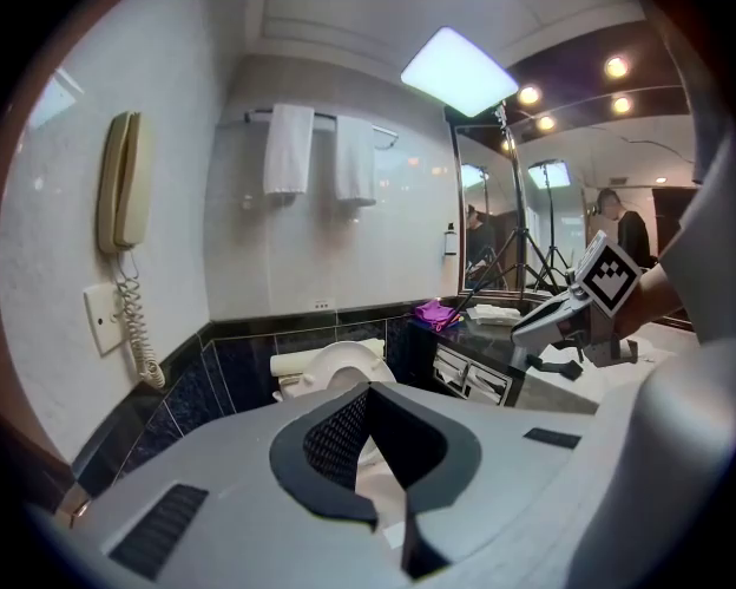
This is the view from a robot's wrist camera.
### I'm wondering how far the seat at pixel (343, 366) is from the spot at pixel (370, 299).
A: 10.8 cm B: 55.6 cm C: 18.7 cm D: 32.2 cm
D

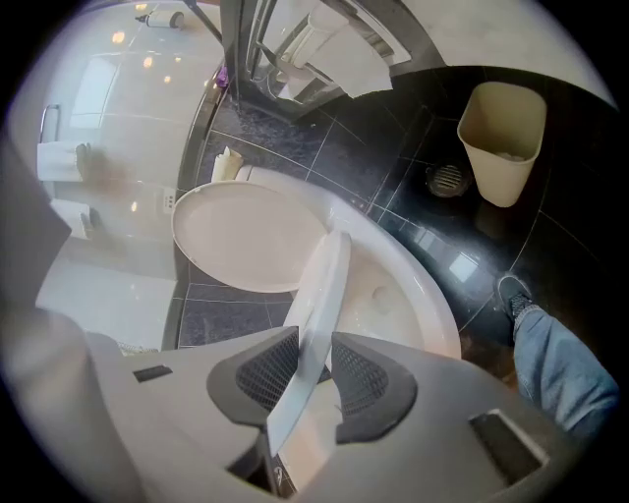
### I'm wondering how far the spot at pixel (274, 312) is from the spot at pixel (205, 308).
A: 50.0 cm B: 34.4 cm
B

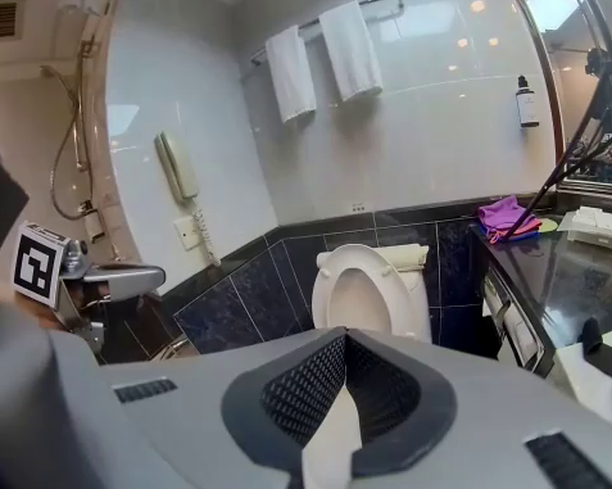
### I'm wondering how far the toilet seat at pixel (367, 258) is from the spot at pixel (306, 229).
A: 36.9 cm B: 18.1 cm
A

